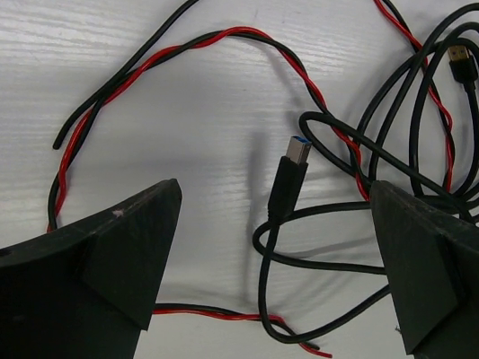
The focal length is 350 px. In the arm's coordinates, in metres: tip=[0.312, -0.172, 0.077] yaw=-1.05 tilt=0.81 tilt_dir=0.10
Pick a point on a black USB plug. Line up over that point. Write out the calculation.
Black USB plug: at (292, 166)
Where the gripper would land: (234, 159)
Gap right in the image: about 0.024 m
Gap up in the image: about 0.000 m
Image right, in the arm's axes = (cos(yaw), sin(yaw)) = (cos(-1.05), sin(-1.05)) = (0.498, -0.867)
Image up, in the arm's axes = (-sin(yaw), cos(yaw)) = (0.867, 0.498)
Move = gap right * image right + gap up * image up = 0.024 * (0.498, -0.867) + 0.000 * (0.867, 0.498) = (0.012, -0.021) m
Target = tip + move = (0.312, -0.172) + (0.012, -0.021) = (0.324, -0.193) m
Length of the move = sqrt(0.012^2 + (-0.021)^2) = 0.024 m
Lined up before the move (within 0.02 m)? 0.024 >= 0.02, so no
